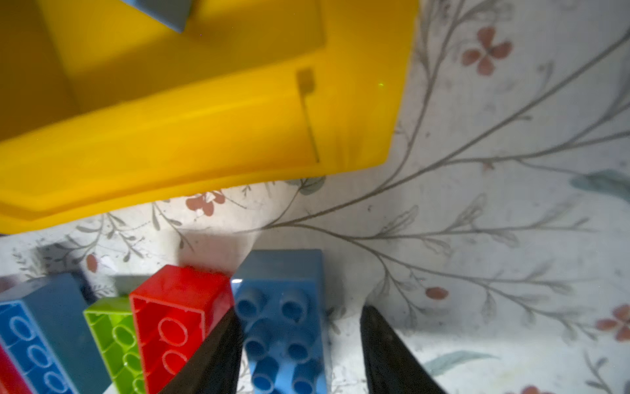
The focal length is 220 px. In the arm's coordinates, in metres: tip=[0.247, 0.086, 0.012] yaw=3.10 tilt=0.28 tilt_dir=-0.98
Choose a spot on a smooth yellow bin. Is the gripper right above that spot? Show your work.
Smooth yellow bin: pixel (115, 137)
Spot straight below the gripper: (307, 319)
Gap right in the image ~ -0.032 m
Gap up in the image ~ 0.072 m
Image right, in the arm's axes = (cos(yaw), sin(yaw)) = (cos(3.10), sin(3.10)) = (-0.999, 0.042)
Image up, in the arm's axes = (-sin(yaw), cos(yaw)) = (-0.042, -0.999)
Move = gap right * image right + gap up * image up = -0.032 * (-0.999, 0.042) + 0.072 * (-0.042, -0.999) = (0.029, -0.073) m
Goal = tip + move = (0.247, 0.086) + (0.029, -0.073) = (0.276, 0.013) m
Distance to move = sqrt(0.029**2 + (-0.073)**2) = 0.079 m
Lined up (within 0.02 m)? 0.079 >= 0.02, so no
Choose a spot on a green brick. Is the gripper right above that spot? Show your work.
Green brick: pixel (108, 315)
Spot straight below the gripper: (307, 319)
Gap right in the image ~ -0.103 m
Gap up in the image ~ -0.012 m
Image right, in the arm's axes = (cos(yaw), sin(yaw)) = (cos(3.10), sin(3.10)) = (-0.999, 0.042)
Image up, in the arm's axes = (-sin(yaw), cos(yaw)) = (-0.042, -0.999)
Move = gap right * image right + gap up * image up = -0.103 * (-0.999, 0.042) + (-0.012) * (-0.042, -0.999) = (0.103, 0.008) m
Goal = tip + move = (0.247, 0.086) + (0.103, 0.008) = (0.350, 0.094) m
Distance to move = sqrt(0.103**2 + 0.008**2) = 0.103 m
Lined up (within 0.02 m)? 0.103 >= 0.02, so no
